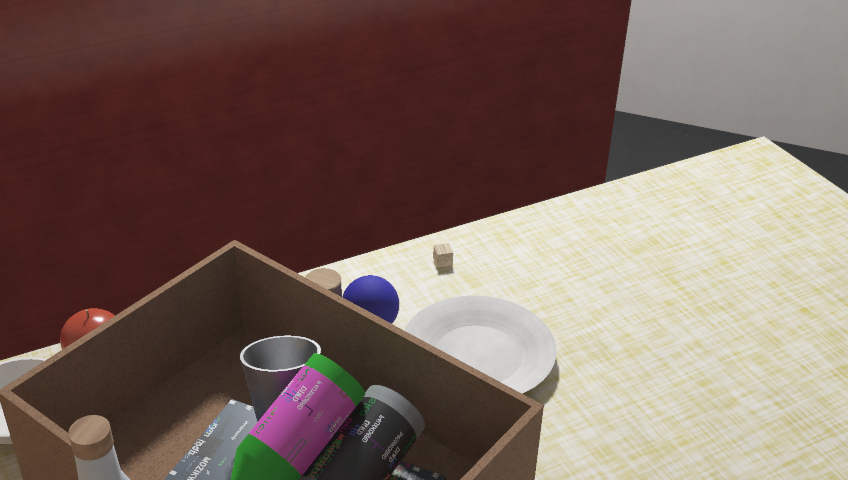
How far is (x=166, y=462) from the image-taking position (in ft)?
3.530

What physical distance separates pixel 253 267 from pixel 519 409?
1.129 ft

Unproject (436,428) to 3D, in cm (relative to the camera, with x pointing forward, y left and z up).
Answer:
(109.7, -1.3, -19.1)

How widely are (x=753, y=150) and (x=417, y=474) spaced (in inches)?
32.08

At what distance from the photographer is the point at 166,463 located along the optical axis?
1.075m

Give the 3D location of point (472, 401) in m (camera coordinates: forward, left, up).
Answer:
(1.038, -0.047, -0.155)

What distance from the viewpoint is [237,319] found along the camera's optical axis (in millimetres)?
1227

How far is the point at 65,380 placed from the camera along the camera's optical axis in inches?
40.99

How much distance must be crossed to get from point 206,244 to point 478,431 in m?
0.771

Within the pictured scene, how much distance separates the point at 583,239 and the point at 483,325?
8.82 inches

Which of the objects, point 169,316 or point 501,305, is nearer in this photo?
point 169,316

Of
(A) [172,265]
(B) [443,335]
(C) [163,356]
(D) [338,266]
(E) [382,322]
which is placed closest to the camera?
(E) [382,322]

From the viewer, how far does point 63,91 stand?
4.735 ft

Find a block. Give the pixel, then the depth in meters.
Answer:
(443, 255), 1.334 meters

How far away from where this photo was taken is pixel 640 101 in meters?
3.371

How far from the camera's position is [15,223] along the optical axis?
4.975 feet

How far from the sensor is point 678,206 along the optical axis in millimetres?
1462

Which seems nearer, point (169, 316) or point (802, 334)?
point (169, 316)
